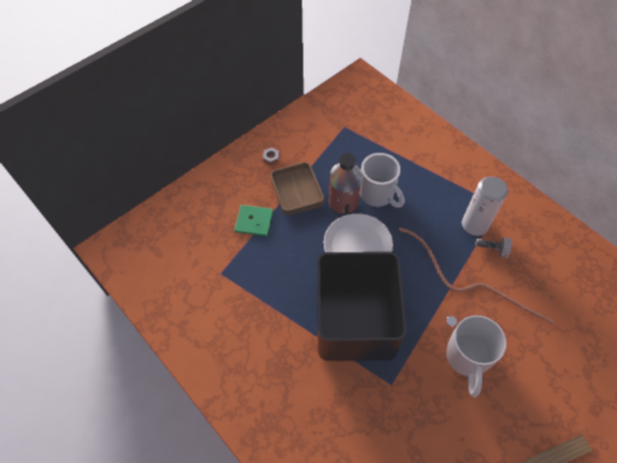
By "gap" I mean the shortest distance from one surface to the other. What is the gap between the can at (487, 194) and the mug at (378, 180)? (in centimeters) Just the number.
12.2
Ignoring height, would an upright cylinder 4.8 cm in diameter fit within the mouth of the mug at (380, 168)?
Yes
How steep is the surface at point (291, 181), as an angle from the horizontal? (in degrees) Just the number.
0
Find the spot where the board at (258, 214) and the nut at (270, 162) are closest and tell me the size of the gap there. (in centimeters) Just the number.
11.1
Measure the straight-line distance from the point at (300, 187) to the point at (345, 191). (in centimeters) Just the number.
14.5
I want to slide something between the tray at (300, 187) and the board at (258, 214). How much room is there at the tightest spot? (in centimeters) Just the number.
1.7
